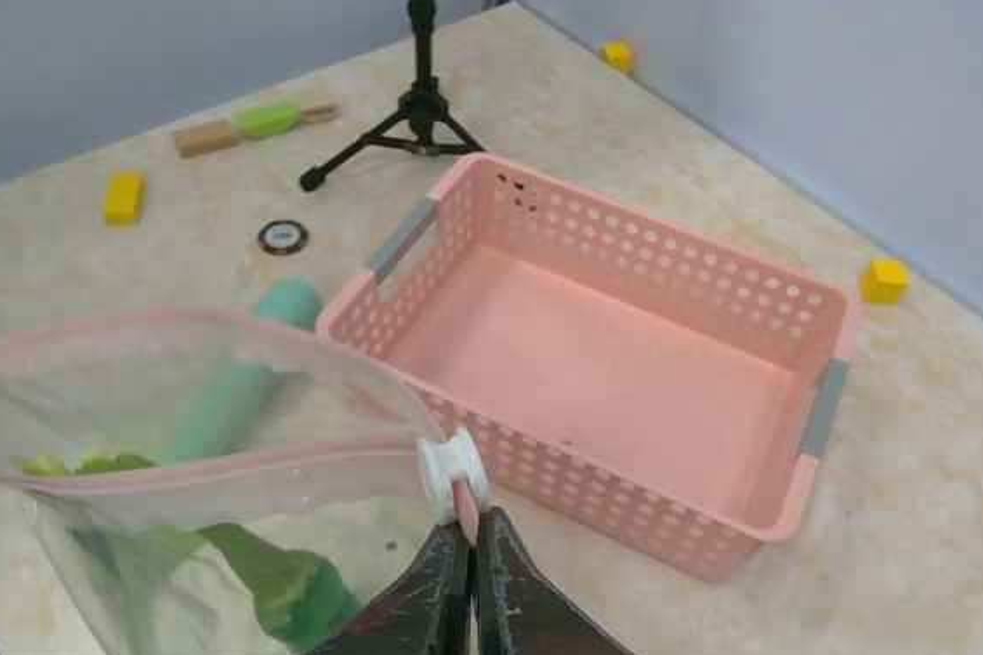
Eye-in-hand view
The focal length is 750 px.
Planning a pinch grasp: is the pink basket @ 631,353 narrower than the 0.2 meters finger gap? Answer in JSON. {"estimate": false}
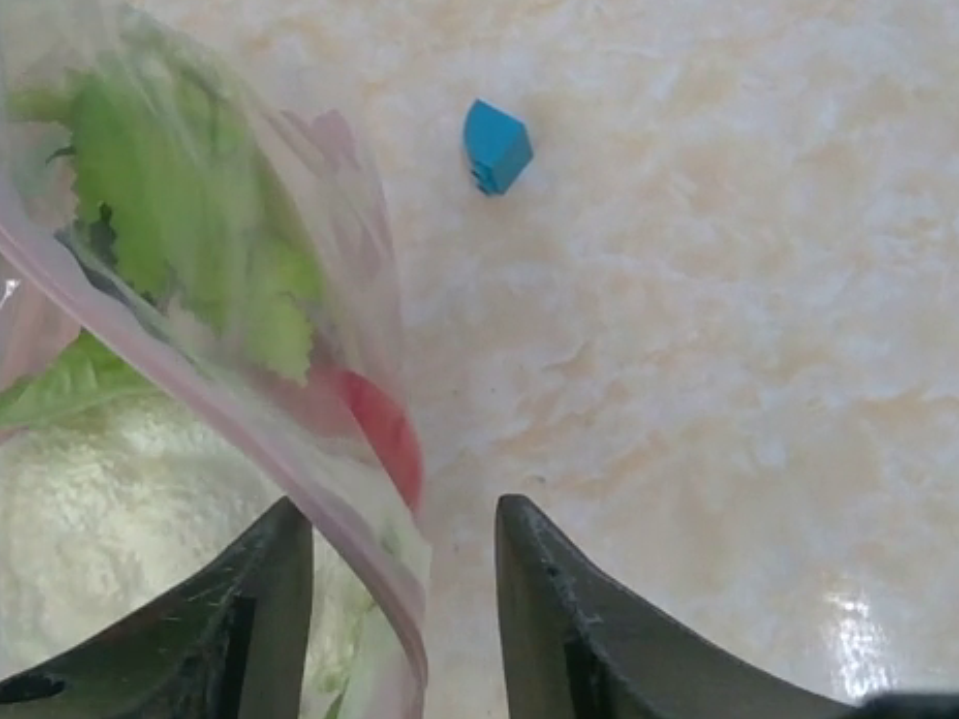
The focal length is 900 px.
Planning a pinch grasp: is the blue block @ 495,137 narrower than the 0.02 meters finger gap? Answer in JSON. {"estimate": false}
